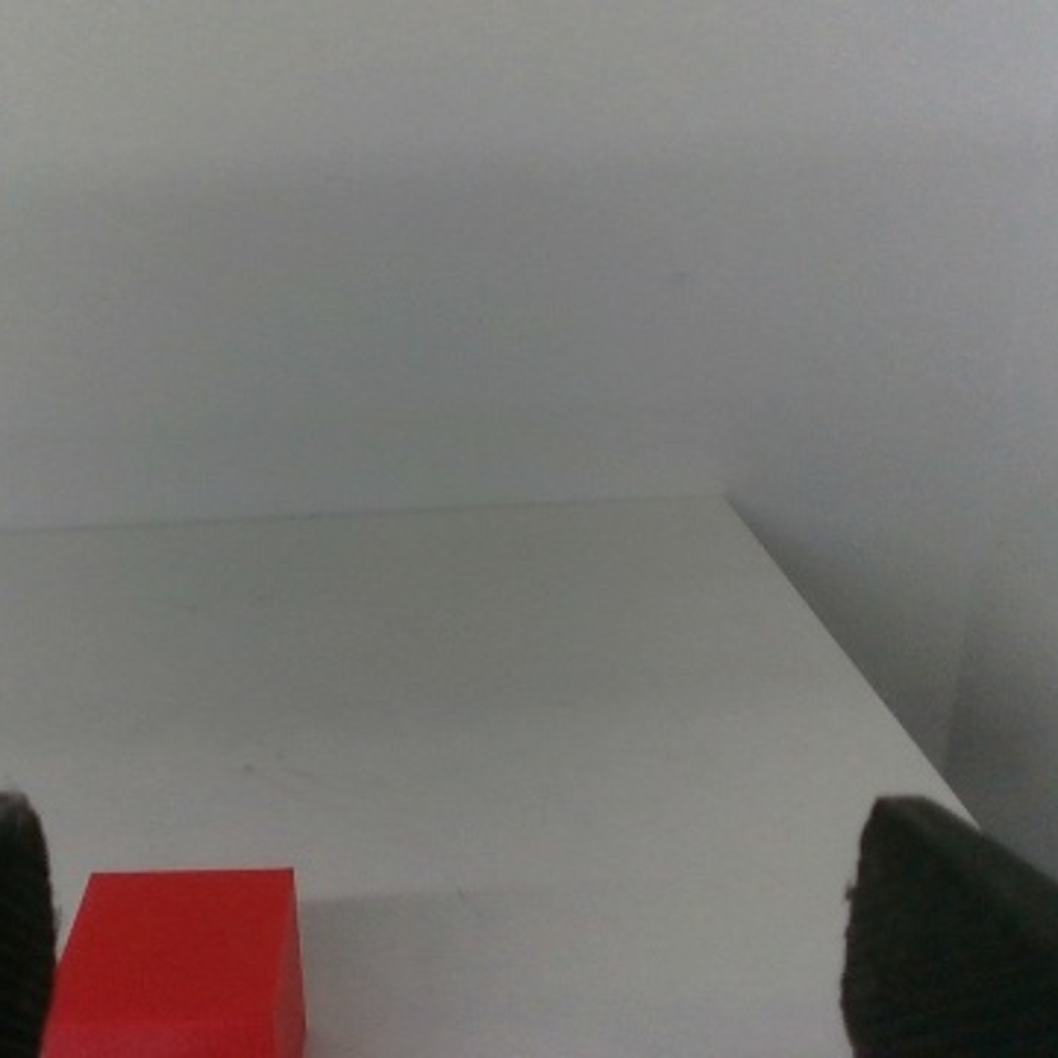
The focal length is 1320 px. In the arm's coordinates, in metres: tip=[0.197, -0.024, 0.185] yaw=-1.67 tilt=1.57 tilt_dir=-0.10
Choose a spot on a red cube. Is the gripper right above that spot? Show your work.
Red cube: at (180, 968)
Going straight down, the gripper lands: below the image
Error right in the image ≈ -0.057 m
Error up in the image ≈ 0.147 m
Image right, in the arm's axes = (cos(yaw), sin(yaw)) = (cos(-1.67), sin(-1.67)) = (-0.099, -0.995)
Image up, in the arm's axes = (-sin(yaw), cos(yaw)) = (0.995, -0.099)
Move = error right × image right + error up × image up = -0.057 × (-0.099, -0.995) + 0.147 × (0.995, -0.099) = (0.152, 0.042) m
Goal = tip + move = (0.197, -0.024) + (0.152, 0.042) = (0.349, 0.018) m
Distance to move = √(0.152² + 0.042²) = 0.158 m
Lined up (within 0.02 m)? 0.158 ≥ 0.02, so no
